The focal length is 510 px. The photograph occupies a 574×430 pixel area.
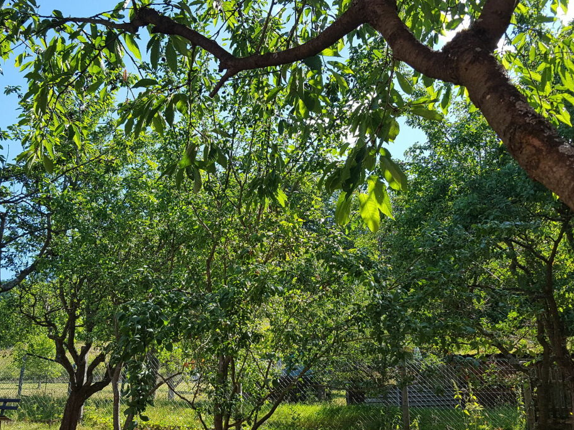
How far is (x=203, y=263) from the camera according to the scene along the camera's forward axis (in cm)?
675

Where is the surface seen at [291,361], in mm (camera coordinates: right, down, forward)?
(42, 1404, 4896)

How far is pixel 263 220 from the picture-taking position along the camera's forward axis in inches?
225

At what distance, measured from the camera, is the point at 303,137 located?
2335 mm

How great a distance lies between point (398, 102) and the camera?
207 centimetres

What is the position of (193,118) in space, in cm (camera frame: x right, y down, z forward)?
(-71, -74, 392)

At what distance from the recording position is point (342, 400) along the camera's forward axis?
39.9ft

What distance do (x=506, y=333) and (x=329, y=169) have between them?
15.0ft

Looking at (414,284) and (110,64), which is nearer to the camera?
(110,64)

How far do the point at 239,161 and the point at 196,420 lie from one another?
7146 mm

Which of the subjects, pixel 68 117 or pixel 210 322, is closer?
pixel 68 117

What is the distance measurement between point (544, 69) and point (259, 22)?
7.58 ft

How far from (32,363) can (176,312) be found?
13.5 metres

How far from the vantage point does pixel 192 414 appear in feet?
38.3

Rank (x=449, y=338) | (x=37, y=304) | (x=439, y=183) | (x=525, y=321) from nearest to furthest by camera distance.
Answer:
(x=449, y=338) → (x=525, y=321) → (x=439, y=183) → (x=37, y=304)

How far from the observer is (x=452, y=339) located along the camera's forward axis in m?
4.28

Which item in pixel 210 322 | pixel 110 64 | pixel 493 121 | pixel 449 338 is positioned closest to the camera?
pixel 493 121

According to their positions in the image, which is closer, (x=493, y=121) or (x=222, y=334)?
(x=493, y=121)

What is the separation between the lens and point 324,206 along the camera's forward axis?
6361 millimetres

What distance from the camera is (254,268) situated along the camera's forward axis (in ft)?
13.3

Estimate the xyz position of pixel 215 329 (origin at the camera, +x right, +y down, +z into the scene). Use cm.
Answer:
(-56, 90, 403)

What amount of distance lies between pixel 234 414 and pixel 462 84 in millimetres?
4584

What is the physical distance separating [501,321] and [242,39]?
4.10 metres
